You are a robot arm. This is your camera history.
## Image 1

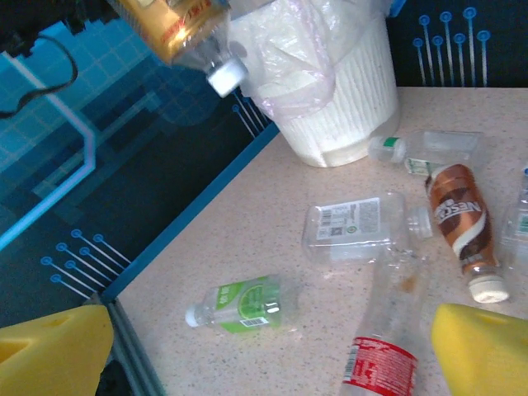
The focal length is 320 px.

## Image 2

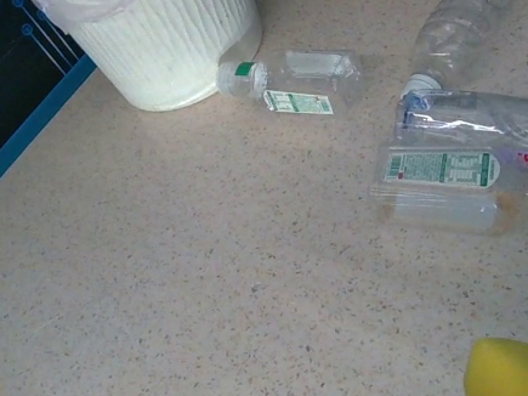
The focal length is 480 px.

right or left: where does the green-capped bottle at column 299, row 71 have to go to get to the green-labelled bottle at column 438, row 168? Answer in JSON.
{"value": "right"}

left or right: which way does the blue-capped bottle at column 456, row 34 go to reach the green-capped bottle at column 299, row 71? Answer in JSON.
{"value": "left"}

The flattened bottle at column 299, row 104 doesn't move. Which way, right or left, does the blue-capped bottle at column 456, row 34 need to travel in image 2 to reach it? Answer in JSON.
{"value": "left"}

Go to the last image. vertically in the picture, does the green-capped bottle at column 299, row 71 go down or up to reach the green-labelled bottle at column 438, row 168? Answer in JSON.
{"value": "down"}

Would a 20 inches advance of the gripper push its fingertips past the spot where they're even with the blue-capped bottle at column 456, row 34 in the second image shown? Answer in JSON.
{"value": true}

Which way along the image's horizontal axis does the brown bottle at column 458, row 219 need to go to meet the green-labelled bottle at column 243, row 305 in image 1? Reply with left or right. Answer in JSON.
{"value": "left"}

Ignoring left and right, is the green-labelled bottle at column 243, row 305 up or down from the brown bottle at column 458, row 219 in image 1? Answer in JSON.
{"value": "down"}

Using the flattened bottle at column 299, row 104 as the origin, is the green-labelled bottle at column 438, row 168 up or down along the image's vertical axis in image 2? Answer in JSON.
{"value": "down"}

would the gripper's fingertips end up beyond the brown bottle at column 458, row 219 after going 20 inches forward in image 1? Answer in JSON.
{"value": true}

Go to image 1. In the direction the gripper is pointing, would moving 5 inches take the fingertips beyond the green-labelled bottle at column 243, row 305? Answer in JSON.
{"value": false}

